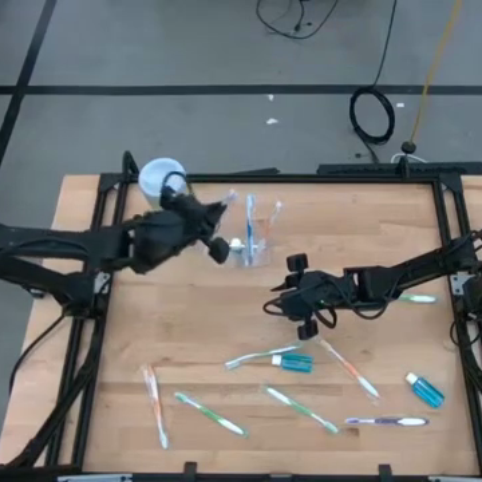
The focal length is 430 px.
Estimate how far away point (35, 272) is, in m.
0.828
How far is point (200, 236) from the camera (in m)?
0.815
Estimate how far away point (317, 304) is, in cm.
85.3
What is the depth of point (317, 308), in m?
0.856
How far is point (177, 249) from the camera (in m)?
0.785
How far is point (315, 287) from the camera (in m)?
0.779
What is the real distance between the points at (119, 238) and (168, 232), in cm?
10.4
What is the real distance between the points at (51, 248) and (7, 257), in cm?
15.0
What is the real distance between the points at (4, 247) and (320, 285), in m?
0.527
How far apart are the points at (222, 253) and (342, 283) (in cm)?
22.3
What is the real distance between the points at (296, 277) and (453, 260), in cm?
31.9
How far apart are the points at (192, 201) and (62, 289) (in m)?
0.355
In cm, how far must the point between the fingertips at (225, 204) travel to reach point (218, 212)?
3.4
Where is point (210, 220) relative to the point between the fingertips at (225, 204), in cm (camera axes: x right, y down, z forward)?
-2.1, 3.6, -6.3
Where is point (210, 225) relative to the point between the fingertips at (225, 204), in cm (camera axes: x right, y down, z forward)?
-2.2, 4.6, -6.0
